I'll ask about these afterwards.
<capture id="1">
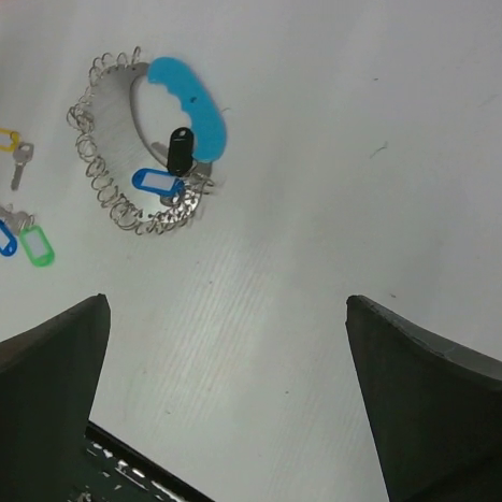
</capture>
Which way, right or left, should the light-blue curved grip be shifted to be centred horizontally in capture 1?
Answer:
right
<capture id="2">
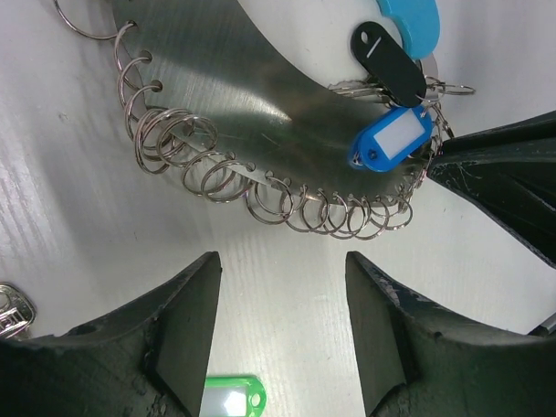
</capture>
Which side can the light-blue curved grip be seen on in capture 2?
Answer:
right
